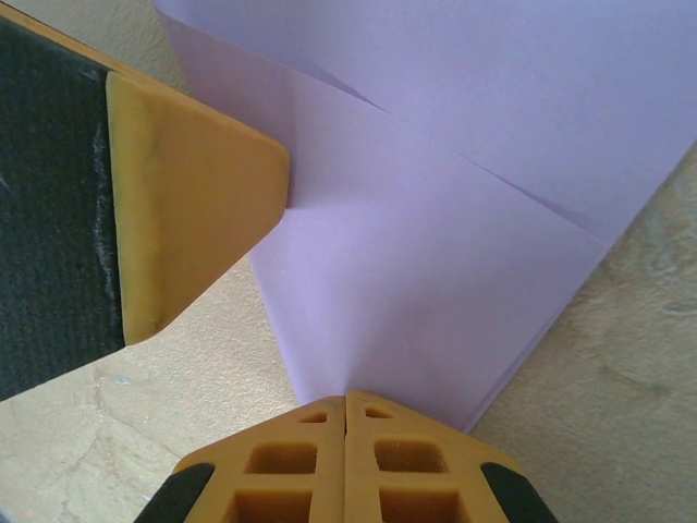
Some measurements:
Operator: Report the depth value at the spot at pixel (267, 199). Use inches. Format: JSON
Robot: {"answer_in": 3.1}
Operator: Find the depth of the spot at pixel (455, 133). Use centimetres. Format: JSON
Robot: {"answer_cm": 6.9}
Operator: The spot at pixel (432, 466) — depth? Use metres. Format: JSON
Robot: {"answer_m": 0.071}
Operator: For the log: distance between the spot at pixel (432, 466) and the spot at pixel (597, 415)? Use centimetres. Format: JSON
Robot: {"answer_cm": 2.8}
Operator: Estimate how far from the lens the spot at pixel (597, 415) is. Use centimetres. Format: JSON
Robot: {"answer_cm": 6.9}
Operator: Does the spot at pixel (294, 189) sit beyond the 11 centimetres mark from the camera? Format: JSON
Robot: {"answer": false}
